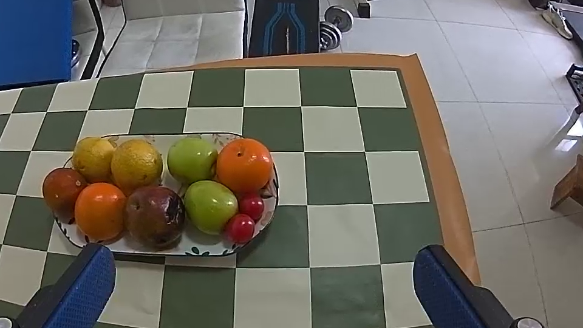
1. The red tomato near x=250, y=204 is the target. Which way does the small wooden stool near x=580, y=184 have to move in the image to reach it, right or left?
left
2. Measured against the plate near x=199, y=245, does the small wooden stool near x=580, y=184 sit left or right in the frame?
right
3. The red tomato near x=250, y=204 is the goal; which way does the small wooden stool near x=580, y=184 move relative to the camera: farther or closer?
closer
